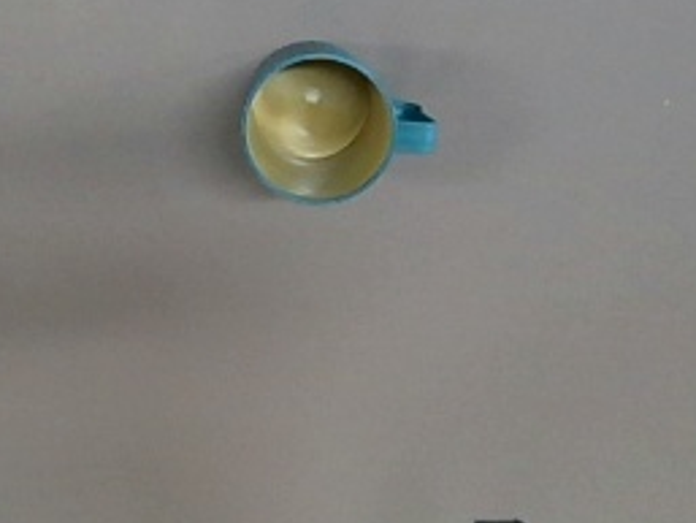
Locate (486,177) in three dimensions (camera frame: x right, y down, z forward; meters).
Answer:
(0.085, -0.054, 0.670)

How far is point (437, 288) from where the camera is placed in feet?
2.265

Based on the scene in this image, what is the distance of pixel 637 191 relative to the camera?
67.9 centimetres

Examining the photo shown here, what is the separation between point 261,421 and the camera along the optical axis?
28.00 inches

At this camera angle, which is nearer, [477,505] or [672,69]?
[672,69]

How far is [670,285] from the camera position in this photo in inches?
27.52

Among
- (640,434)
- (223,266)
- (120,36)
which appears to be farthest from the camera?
(640,434)

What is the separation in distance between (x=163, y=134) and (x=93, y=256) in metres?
0.093

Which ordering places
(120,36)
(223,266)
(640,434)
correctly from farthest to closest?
(640,434) > (223,266) > (120,36)

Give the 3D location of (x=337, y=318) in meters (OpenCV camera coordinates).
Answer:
(-0.008, 0.036, 0.692)

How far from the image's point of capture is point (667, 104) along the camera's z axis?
0.663 m

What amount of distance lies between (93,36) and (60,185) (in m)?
0.098

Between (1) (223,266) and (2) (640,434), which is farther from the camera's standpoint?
(2) (640,434)

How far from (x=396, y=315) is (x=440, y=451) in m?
0.101

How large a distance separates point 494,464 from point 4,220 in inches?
14.28

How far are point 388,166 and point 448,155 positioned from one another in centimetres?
6.4

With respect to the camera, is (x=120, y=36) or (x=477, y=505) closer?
(x=120, y=36)

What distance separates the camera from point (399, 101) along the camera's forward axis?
0.647 m

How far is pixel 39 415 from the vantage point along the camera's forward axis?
700 mm

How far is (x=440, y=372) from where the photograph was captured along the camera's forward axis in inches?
27.89

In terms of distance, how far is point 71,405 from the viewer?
0.699 m

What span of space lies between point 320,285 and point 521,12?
0.212 m

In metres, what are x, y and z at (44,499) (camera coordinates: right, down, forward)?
(-0.209, 0.163, 0.719)
